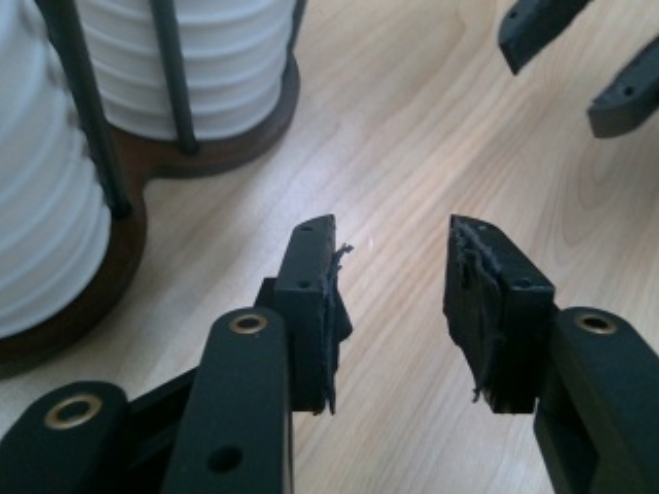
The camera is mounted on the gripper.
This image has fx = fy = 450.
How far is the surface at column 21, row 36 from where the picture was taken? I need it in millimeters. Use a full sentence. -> The surface at column 21, row 36 sits 91 mm from the camera.
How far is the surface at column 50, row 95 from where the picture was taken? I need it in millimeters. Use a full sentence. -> The surface at column 50, row 95 sits 105 mm from the camera.
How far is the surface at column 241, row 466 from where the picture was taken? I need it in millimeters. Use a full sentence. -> The surface at column 241, row 466 sits 49 mm from the camera.
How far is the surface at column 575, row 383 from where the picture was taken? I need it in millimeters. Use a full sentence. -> The surface at column 575, row 383 sits 62 mm from the camera.
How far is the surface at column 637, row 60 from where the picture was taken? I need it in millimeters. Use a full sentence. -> The surface at column 637, row 60 sits 130 mm from the camera.
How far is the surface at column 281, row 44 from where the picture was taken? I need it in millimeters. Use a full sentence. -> The surface at column 281, row 44 sits 173 mm from the camera.
